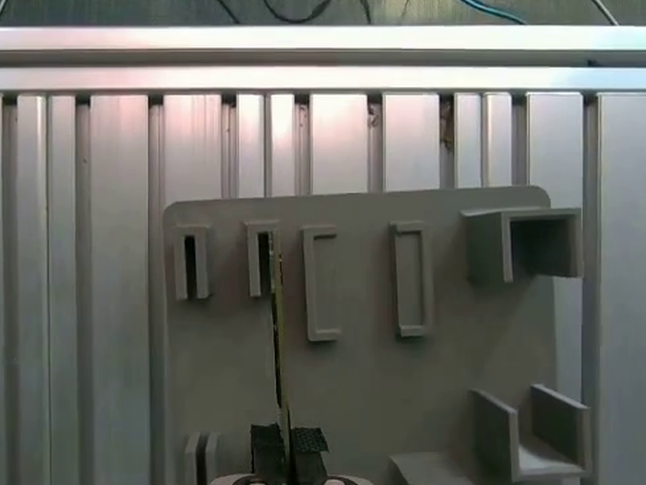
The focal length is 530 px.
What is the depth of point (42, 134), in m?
0.284
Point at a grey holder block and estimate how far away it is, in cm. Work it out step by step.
Pixel: (551, 448)
Edges: (475, 438), (589, 427)
Apparent span = √((589 - 475)² + (438 - 427)²) = 115 px
Physical span ≈ 5.3 cm
Distance from the camera = focal length · physical span / apparent span = 530 · 5.3 / 115 = 24.4 cm
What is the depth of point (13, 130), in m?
0.288
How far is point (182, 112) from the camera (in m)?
0.284
